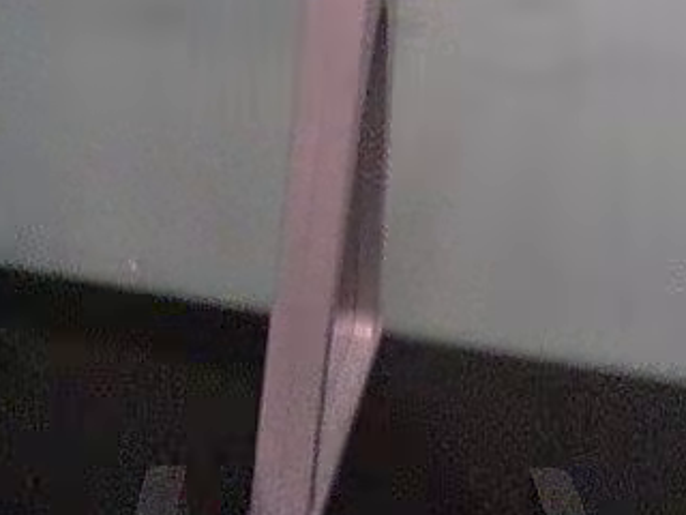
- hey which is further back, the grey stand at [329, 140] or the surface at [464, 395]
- the surface at [464, 395]
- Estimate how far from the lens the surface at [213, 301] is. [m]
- 0.481 metres
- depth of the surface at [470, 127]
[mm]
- 413 millimetres
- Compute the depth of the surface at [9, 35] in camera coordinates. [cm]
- 44.3 centimetres
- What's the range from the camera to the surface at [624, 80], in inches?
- 15.4 inches
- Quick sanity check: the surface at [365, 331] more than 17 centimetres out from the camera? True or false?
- true
